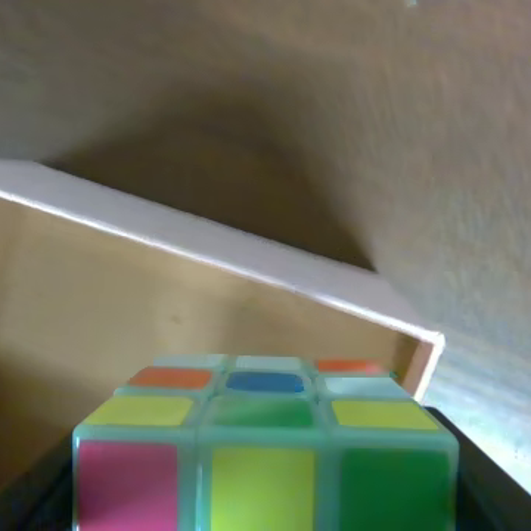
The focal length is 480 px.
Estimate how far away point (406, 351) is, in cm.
24.8
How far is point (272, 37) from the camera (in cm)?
22.9
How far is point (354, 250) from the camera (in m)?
0.242
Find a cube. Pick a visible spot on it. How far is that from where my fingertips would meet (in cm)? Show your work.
Where the fingertips would meet: at (242, 439), depth ~ 9.5 cm
Cube: at (263, 444), depth ~ 6.6 cm
Forward = object depth - fingertip depth = 6.6 - 9.5 = -2.9 cm
Right of the fingertips ~ 0.3 cm
Down from the fingertips ~ -1.0 cm
Straight-line distance = sqrt(forward**2 + right**2 + down**2) = sqrt((-2.9)**2 + 0.3**2 + (-1.0)**2) = 3.1 cm
